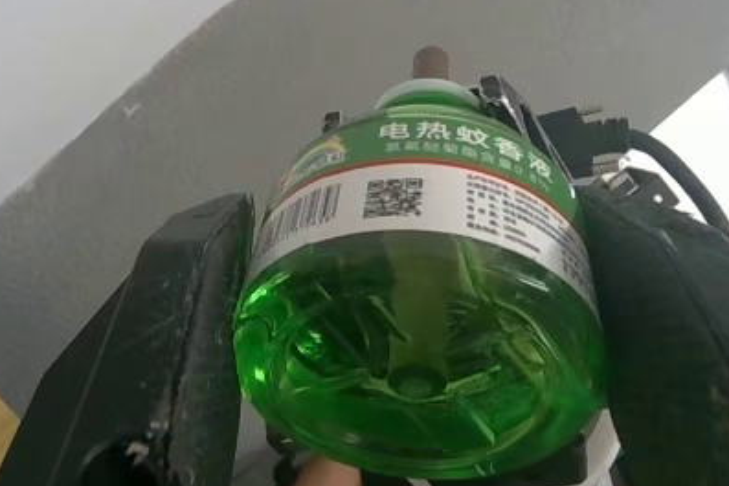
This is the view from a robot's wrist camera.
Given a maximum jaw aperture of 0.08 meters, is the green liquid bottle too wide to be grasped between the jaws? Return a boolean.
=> False
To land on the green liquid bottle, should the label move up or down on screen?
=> Down
